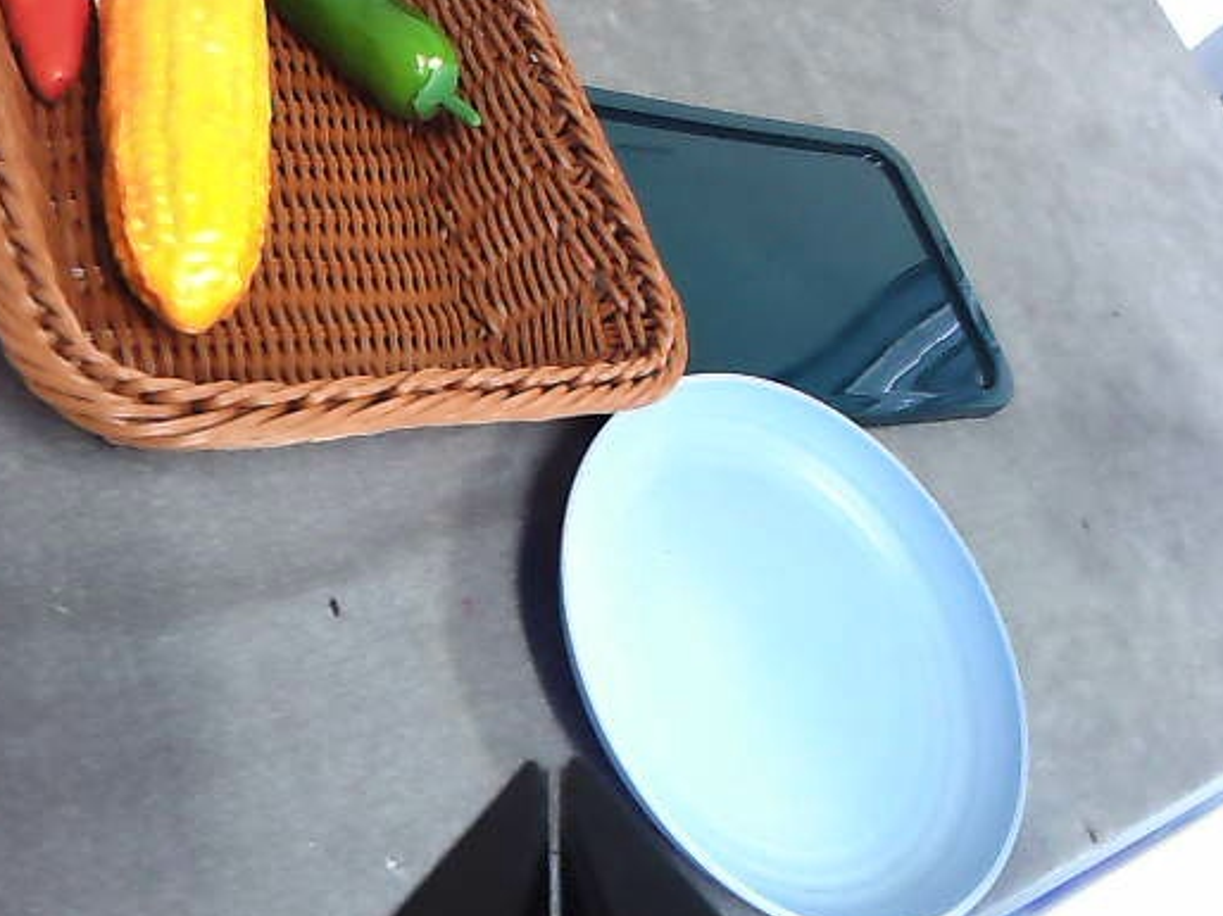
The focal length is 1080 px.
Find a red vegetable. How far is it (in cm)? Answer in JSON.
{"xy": [48, 10], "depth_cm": 30.5}
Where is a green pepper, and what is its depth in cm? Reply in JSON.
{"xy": [365, 32], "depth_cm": 36.2}
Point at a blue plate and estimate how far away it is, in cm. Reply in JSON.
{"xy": [803, 648], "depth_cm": 40.0}
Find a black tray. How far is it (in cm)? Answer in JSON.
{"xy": [803, 255], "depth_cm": 50.6}
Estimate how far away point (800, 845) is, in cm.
35.9
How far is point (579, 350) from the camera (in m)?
0.354
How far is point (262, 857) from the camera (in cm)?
27.5
